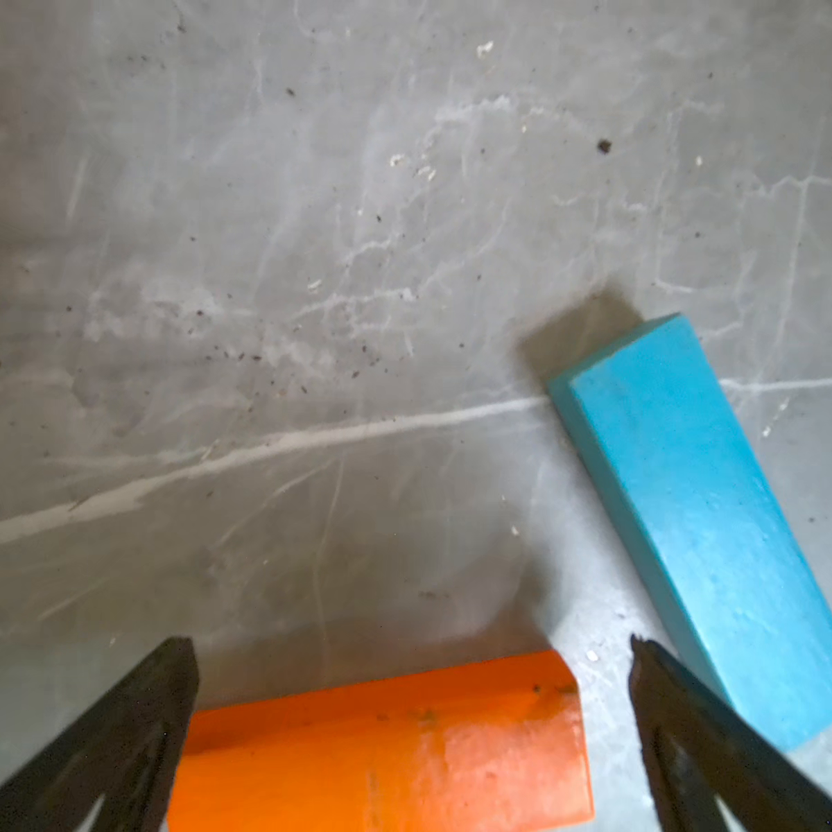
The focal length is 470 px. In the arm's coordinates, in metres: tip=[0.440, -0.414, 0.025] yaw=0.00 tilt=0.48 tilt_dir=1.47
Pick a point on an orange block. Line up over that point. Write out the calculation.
Orange block: at (380, 742)
Where the gripper would land: (400, 632)
Gap right in the picture ≈ -0.005 m
Gap up in the picture ≈ -0.016 m
Picture right, in the arm's axes = (cos(yaw), sin(yaw)) = (cos(0.00), sin(0.00)) = (1.000, 0.000)
Picture up, in the arm's axes = (-sin(yaw), cos(yaw)) = (0.000, 1.000)
Move = gap right * picture right + gap up * picture up = -0.005 * (1.000, 0.000) + (-0.016) * (0.000, 1.000) = (-0.005, -0.016) m
Target = tip + move = (0.440, -0.414) + (-0.005, -0.016) = (0.435, -0.430) m
Length of the move = sqrt((-0.005)^2 + (-0.016)^2) = 0.017 m
Lined up before moving (within 0.02 m)? 0.017 < 0.02, so yes
